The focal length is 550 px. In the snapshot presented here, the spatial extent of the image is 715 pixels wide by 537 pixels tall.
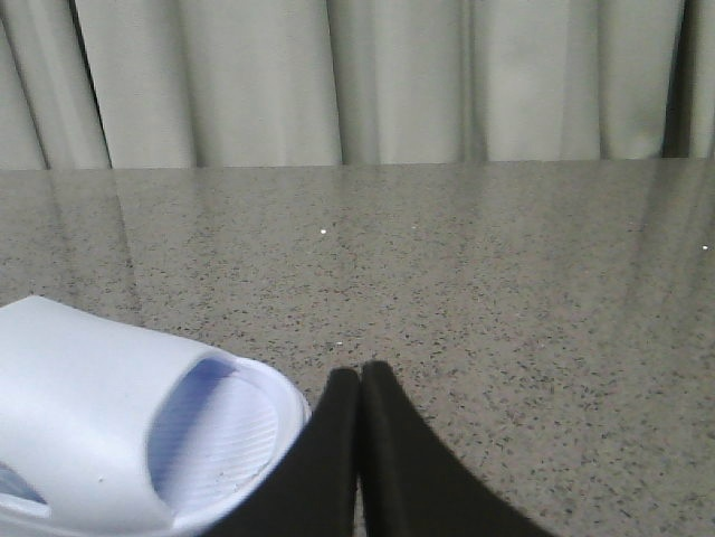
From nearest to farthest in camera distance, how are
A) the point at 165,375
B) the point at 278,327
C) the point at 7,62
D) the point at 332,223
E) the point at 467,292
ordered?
the point at 165,375, the point at 278,327, the point at 467,292, the point at 332,223, the point at 7,62

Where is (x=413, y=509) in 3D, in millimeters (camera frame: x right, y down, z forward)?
(6, 30, 65)

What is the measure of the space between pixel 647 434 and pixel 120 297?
29.9 cm

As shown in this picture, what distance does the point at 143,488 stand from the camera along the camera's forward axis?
0.17 m

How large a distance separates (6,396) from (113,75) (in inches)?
19.95

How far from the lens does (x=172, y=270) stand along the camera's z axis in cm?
38.2

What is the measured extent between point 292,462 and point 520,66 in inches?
23.81

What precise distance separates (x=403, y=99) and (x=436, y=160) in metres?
0.08

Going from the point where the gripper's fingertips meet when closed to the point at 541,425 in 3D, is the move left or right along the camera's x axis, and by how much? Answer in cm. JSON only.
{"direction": "right", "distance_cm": 7.5}

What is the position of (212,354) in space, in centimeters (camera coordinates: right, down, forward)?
(-6.2, 4.0, 22.7)

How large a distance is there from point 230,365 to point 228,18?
18.25 inches

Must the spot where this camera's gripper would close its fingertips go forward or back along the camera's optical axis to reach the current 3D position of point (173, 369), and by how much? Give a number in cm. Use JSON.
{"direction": "forward", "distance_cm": 8.8}

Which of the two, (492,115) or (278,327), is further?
(492,115)

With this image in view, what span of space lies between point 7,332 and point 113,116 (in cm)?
47.5

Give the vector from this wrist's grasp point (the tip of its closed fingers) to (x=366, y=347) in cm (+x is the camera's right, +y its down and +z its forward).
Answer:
(0.2, 1.6, 17.1)

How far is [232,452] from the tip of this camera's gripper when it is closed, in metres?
0.10

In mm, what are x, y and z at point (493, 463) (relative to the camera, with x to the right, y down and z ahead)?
(51, 80, 213)

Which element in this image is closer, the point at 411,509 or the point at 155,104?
the point at 411,509

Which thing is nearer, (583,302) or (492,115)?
(583,302)

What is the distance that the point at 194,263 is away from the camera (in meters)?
0.39

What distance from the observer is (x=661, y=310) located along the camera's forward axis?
31.5cm

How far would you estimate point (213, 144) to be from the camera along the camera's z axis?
0.64m

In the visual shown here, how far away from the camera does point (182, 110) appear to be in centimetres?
61.5

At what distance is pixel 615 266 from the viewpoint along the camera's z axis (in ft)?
1.21

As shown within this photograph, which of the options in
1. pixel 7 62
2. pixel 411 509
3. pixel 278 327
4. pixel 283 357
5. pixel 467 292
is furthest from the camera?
pixel 7 62

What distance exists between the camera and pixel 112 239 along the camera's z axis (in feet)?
1.43

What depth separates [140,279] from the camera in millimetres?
370
